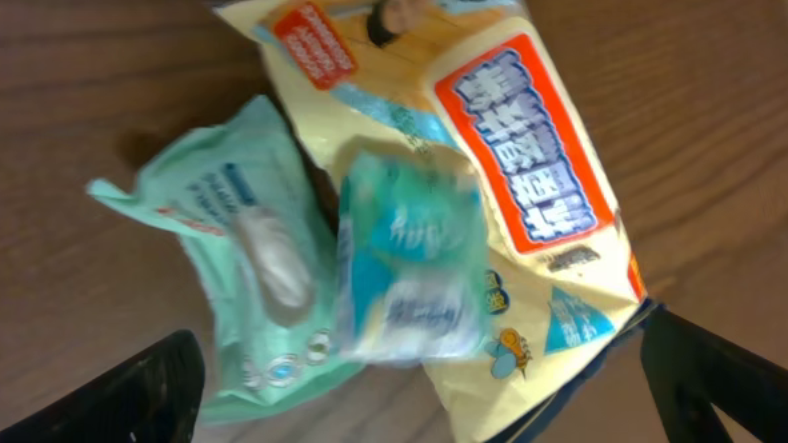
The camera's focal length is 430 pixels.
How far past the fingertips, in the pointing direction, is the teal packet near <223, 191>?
71 millimeters
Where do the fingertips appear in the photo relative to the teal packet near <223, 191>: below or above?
below
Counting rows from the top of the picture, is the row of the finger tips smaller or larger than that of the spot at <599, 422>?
smaller
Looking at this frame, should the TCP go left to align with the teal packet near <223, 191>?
yes
